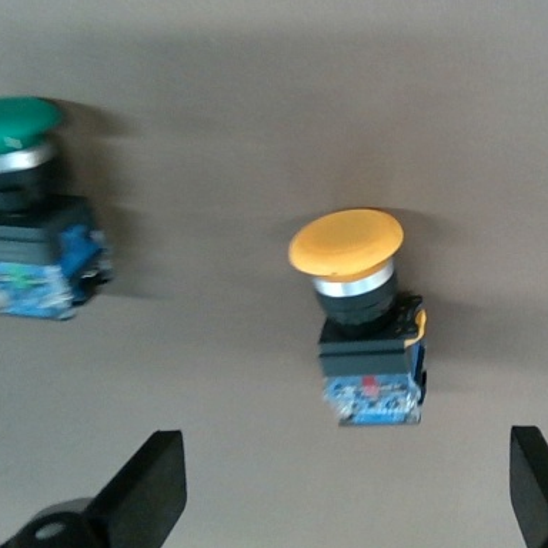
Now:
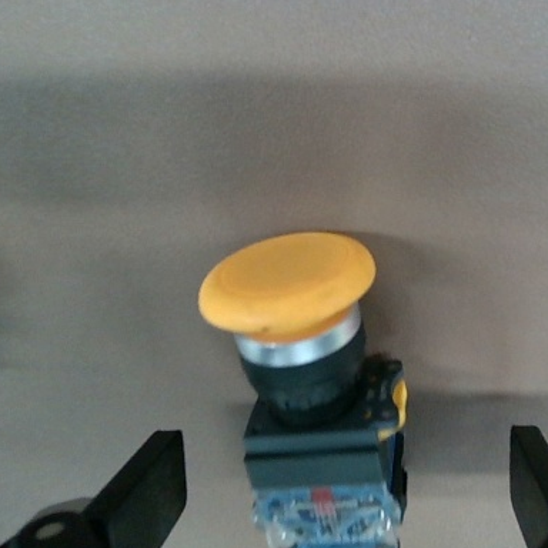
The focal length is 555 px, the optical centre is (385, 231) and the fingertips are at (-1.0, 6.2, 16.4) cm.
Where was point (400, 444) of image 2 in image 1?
[422, 353]
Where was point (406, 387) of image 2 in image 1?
[425, 313]
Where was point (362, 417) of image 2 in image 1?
[395, 331]
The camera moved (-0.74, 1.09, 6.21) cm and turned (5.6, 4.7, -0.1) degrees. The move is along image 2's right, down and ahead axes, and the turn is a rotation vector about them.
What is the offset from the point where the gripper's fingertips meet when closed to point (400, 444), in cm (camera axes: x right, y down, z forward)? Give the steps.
Same point in image 1: (422, 353)
Lens distortion: small
Corrected for the turn = (422, 353) rotated by (-5.6, -4.7, 0.1) degrees = (376, 411)
Disparity in y = 411 - 444 = -33 px
Pixels from centre = 411 - 231 = 180 px
Depth = (focal length * move down - pixels from centre * move ahead) / disparity = (555 * 1.09 - 180 * 6.21) / (-33) = (604.95 - 1117.8) / (-33) = -512.85 / (-33) = 15.5 cm
Right of the camera = (x - centre x) * depth / focal length = (400 - 385) * 15.5 / 555 = 0.4 cm
Down from the camera = (y - centre y) * depth / focal length = (444 - 231) * 15.5 / 555 = 5.9 cm
From the fingertips = (right, down, depth) - fingertips = (0.4, 5.9, 15.5) - (-1.0, 6.2, 16.4) = (1.4, -0.3, -0.9) cm
Would the fingertips close on that exact spot? yes
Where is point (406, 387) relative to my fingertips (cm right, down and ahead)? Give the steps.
Same point in image 1: (425, 313)
Lens distortion: small
Corrected for the turn = (425, 313) rotated by (-5.6, -4.7, 0.1) degrees = (380, 369)
Disparity in x = 380 - 406 = -26 px
Pixels from centre = 380 - 385 = -5 px
Depth = (focal length * move right - pixels from centre * move ahead) / disparity = (555 * (-0.74) - (-5) * 6.21) / (-26) = (-410.7 - (-31.05)) / (-26) = -379.65 / (-26) = 14.6 cm
Right of the camera = (x - centre x) * depth / focal length = (406 - 385) * 14.6 / 555 = 0.6 cm
Down from the camera = (y - centre y) * depth / focal length = (387 - 231) * 14.6 / 555 = 4.1 cm
From the fingertips = (right, down, depth) - fingertips = (0.6, 4.1, 14.6) - (-1.0, 6.2, 16.4) = (1.6, -2.1, -1.8) cm
Would the fingertips close on that exact spot? no
